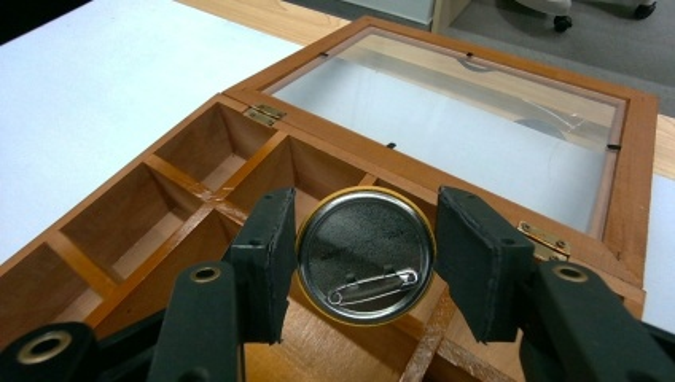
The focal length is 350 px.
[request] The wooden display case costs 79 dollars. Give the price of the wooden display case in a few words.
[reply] 79 dollars
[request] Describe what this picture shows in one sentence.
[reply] A robot gripper holds a round pin badge, with its metal back and safety pin facing the camera, above an open wooden box divided into compartments.
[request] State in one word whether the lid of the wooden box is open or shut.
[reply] Open
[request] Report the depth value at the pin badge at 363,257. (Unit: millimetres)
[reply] roughly 93 mm
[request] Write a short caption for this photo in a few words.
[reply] Gripper holding badge over wooden box
